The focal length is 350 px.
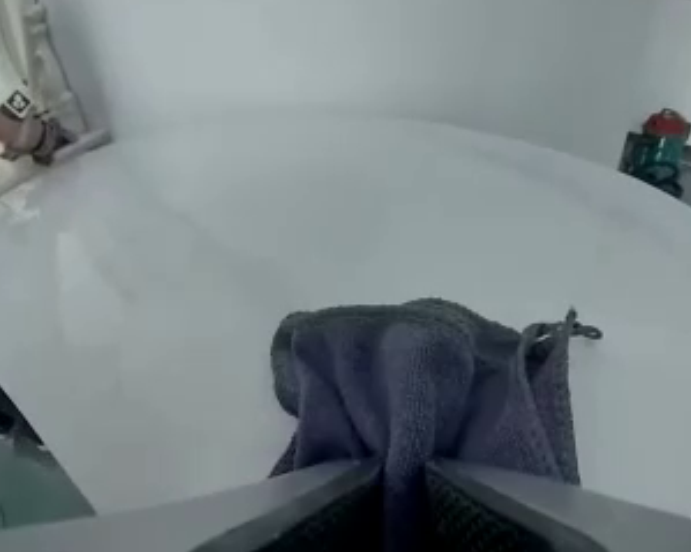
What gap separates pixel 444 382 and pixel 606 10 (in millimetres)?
519

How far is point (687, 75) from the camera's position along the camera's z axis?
5.722 feet

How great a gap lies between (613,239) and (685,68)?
328.0cm

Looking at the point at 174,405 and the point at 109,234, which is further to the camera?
the point at 109,234

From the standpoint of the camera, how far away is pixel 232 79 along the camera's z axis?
0.636 metres

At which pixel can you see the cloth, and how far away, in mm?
(421, 375), 108 mm

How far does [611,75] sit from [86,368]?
626mm

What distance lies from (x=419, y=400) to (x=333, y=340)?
0.039 metres

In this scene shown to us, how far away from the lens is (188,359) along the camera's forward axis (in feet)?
0.604

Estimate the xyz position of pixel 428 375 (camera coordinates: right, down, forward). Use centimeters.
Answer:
(2.6, 3.2, 10.8)

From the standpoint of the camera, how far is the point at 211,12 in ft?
1.873

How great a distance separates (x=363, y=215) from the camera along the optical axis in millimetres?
271

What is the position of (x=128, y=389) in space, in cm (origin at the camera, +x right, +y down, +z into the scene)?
(-12.0, 5.9, 17.5)

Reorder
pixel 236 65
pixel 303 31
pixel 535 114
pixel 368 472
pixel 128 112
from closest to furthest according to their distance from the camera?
pixel 368 472
pixel 535 114
pixel 303 31
pixel 236 65
pixel 128 112

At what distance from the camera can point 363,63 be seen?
0.507 meters

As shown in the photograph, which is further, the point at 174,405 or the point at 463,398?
the point at 174,405

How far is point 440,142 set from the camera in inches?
14.81

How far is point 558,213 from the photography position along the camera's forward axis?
0.236 metres
